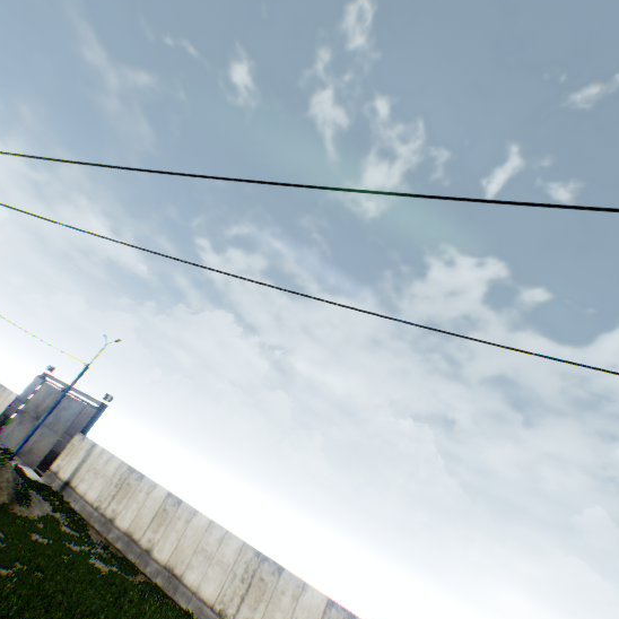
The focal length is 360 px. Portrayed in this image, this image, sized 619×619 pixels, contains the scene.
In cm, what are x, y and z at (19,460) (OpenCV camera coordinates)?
(-2223, 1172, 2747)

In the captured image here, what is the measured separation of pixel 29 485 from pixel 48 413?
14.3ft

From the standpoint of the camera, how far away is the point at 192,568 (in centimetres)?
1735

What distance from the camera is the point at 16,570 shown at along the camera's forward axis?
40.8ft

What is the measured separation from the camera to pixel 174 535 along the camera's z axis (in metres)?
18.8

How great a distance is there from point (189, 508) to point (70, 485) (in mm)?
10250

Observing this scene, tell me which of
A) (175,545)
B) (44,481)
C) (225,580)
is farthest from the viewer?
(44,481)

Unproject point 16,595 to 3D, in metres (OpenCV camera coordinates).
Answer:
(-8.96, 8.81, 10.70)

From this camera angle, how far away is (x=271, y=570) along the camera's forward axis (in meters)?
16.0

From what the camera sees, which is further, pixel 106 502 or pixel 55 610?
pixel 106 502

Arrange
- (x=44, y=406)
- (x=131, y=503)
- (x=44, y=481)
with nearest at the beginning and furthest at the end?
(x=131, y=503) → (x=44, y=481) → (x=44, y=406)

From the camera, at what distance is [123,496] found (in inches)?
851

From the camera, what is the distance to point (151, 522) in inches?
779

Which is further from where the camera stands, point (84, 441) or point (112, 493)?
point (84, 441)

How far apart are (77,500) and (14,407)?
49.8 ft

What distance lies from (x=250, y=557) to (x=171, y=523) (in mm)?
5432

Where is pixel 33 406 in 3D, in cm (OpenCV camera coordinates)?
(-2391, 854, 3126)

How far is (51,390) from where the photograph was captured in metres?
31.8

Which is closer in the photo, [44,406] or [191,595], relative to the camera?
[191,595]

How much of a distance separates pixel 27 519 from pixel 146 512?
5511 millimetres

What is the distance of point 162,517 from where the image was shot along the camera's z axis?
19.7 metres

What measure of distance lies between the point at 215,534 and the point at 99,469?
1074 centimetres

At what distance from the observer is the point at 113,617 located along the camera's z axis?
41.3 feet
